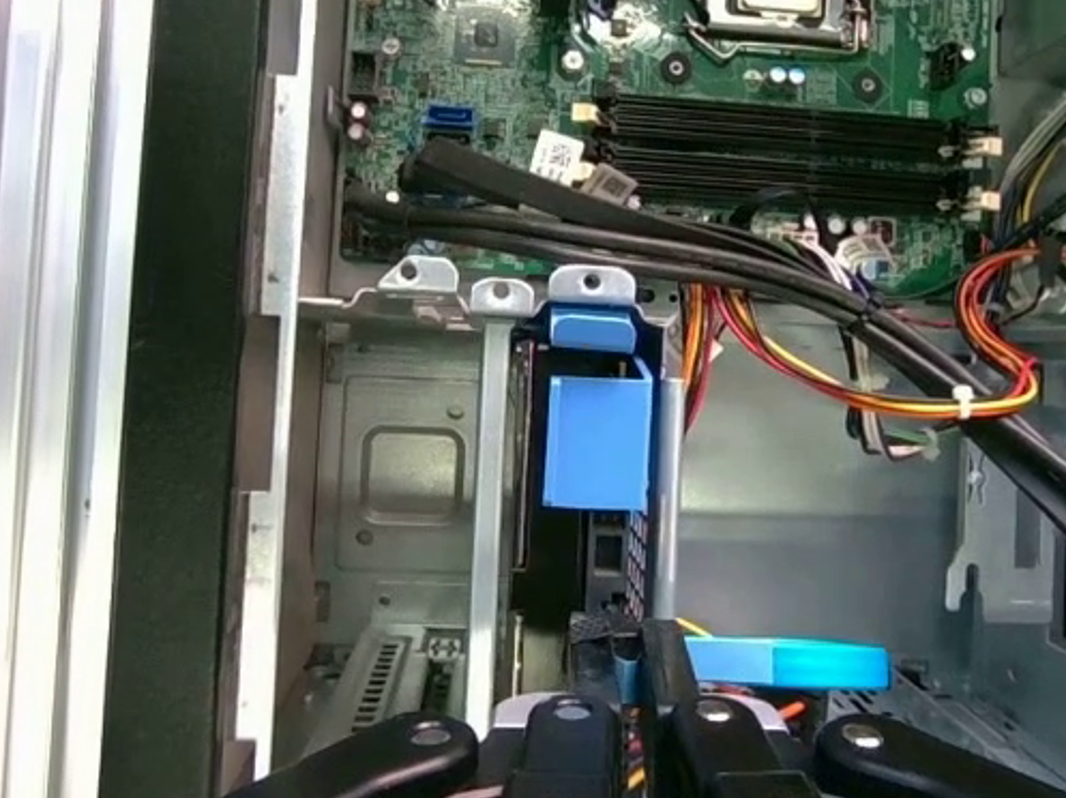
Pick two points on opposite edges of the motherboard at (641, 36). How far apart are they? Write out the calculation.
Real size: about 24.4 cm
Opposite edges: (352, 31), (988, 43)
Apparent size = sqrt((988 - 352)^2 + (43 - 31)^2) = 636 px
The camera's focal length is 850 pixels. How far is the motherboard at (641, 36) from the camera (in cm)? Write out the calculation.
Distance from the camera = focal length * real size / apparent size = 850 * 24.4 / 636 = 32.6 cm
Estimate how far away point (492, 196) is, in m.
0.25
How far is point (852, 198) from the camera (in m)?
0.32
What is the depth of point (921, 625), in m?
0.33
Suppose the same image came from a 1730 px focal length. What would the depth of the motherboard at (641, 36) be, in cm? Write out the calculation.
Distance from the camera = focal length * real size / apparent size = 1730 * 24.4 / 636 = 66.4 cm
